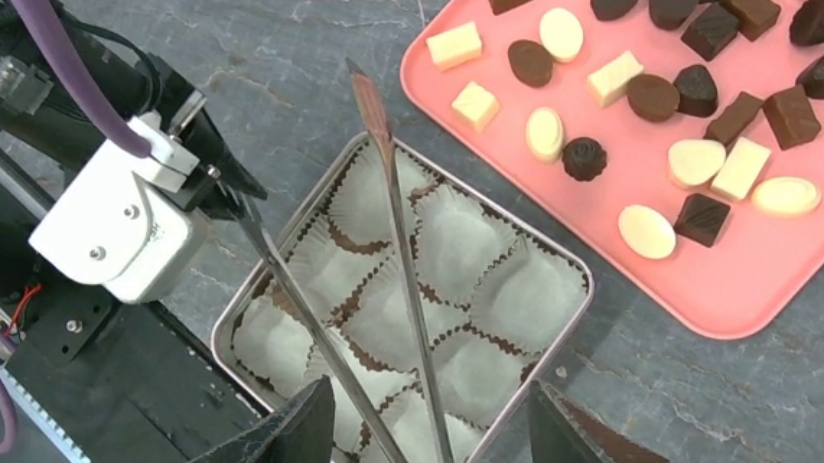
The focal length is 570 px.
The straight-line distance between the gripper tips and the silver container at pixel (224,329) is twenty-six centimetres.
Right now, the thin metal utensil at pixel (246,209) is twenty-five centimetres from the gripper tips.
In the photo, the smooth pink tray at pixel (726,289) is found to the right of the gripper.
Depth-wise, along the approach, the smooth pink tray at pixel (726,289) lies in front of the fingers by sixteen centimetres.
